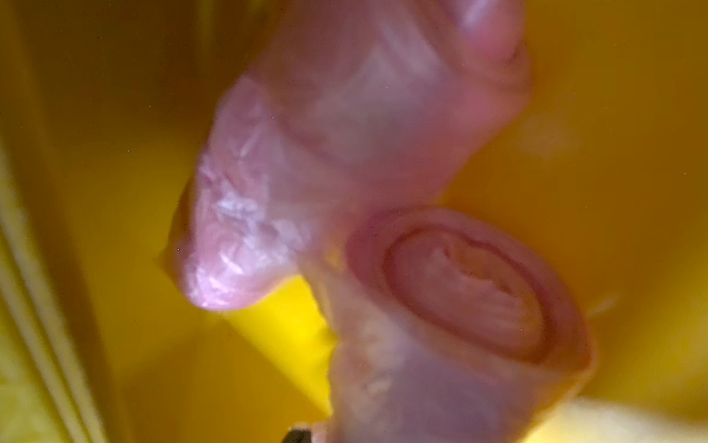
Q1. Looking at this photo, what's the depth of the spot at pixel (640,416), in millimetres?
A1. 87 mm

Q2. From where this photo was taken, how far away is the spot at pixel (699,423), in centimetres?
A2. 8 cm

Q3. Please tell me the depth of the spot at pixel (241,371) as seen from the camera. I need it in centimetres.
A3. 16 cm

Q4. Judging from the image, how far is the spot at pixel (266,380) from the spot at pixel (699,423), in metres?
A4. 0.14 m

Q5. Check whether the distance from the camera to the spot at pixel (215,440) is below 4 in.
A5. no

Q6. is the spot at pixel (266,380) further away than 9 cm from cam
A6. yes

